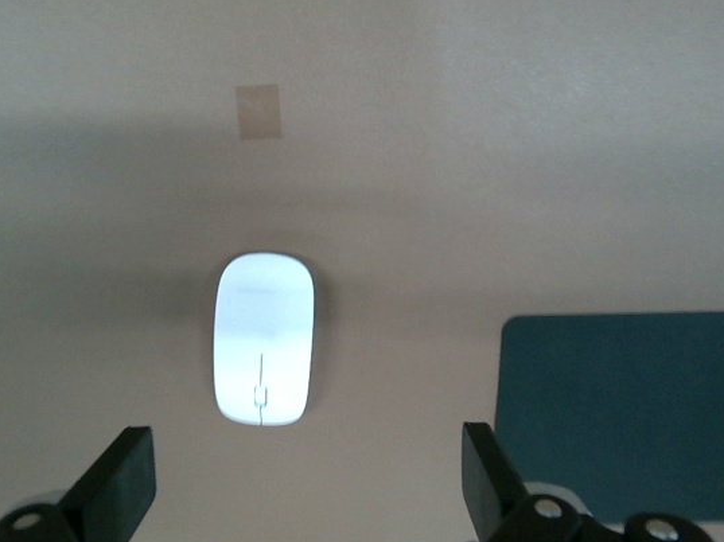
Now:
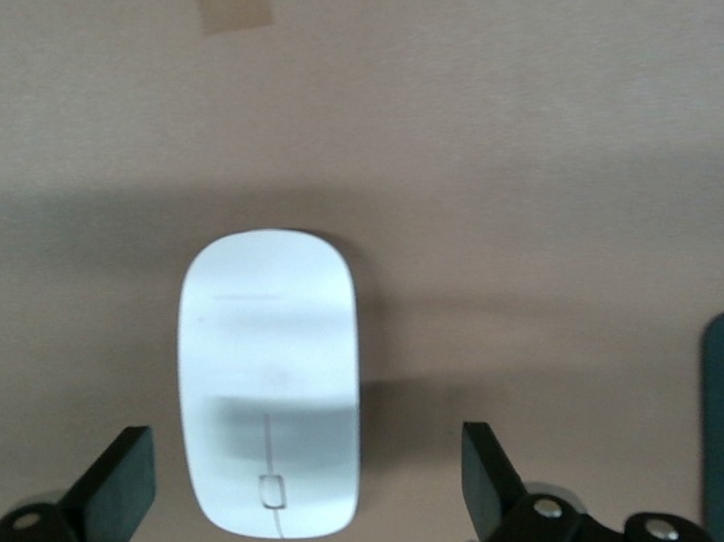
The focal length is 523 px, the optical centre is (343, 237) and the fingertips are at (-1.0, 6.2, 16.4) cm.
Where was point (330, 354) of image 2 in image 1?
[299, 326]
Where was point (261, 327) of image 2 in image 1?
[263, 306]
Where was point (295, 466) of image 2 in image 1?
[275, 380]
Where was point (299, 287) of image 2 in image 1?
[285, 287]
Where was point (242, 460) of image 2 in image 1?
[245, 376]
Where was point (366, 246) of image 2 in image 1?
[324, 265]
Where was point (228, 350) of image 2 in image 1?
[243, 317]
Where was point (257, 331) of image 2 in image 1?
[260, 308]
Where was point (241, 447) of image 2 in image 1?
[245, 368]
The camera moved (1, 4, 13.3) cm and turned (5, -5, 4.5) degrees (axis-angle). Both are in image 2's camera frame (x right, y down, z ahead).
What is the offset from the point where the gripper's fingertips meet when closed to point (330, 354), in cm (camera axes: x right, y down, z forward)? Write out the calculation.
Same point in image 1: (299, 326)
Lens distortion: small
With the camera's turn undone = (299, 326) rotated by (-5, 5, -4.5) degrees = (353, 375)
Disparity in x = 353 - 330 = 23 px
Pixels from centre = 353 - 343 = 10 px
Depth = (focal length * move right - pixels from centre * move ahead) / disparity = (523 * 1 - 10 * 13.3) / 23 = (523 - 133) / 23 = 390 / 23 = 17.0 cm
Right of the camera = (x - centre x) * depth / focal length = (330 - 343) * 17.0 / 523 = -0.4 cm
Down from the camera = (y - centre y) * depth / focal length = (354 - 237) * 17.0 / 523 = 3.8 cm
From the fingertips = (right, down, depth) - fingertips = (-0.4, 3.8, 17.0) - (-1.0, 6.2, 16.4) = (0.6, -2.4, 0.6) cm
Is that point where the fingertips would close? no
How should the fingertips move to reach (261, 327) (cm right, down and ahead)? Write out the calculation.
Same point in image 1: (263, 306)
Lens distortion: small
With the camera's turn undone = (263, 306) rotated by (-5, 5, -4.5) degrees = (316, 357)
Disparity in x = 316 - 261 = 55 px
Pixels from centre = 316 - 343 = -27 px
Depth = (focal length * move right - pixels from centre * move ahead) / disparity = (523 * 1 - (-27) * 13.3) / 55 = (523 - (-359.1)) / 55 = 882.1 / 55 = 16.0 cm
Right of the camera = (x - centre x) * depth / focal length = (261 - 343) * 16.0 / 523 = -2.5 cm
Down from the camera = (y - centre y) * depth / focal length = (327 - 237) * 16.0 / 523 = 2.8 cm
From the fingertips = (right, down, depth) - fingertips = (-2.5, 2.8, 16.0) - (-1.0, 6.2, 16.4) = (-1.5, -3.4, -0.4) cm
Is that point where the fingertips would close? no
